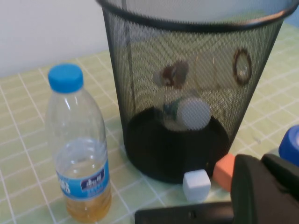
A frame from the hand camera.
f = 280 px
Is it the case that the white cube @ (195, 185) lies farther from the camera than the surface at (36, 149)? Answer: No.
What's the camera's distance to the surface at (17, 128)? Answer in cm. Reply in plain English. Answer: From where the picture was taken, the surface at (17, 128) is about 54.1 centimeters away.
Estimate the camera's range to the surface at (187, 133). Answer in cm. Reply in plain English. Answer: The camera sees the surface at (187, 133) at a depth of 35.9 centimeters.
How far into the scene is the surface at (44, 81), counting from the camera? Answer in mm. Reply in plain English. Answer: In camera coordinates, the surface at (44, 81) has a depth of 661 millimeters.
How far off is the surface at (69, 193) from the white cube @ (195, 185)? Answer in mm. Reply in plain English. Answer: The direct distance between the white cube @ (195, 185) and the surface at (69, 193) works out to 167 millimeters.
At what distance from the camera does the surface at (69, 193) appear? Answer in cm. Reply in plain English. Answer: The depth of the surface at (69, 193) is 34.7 centimeters.
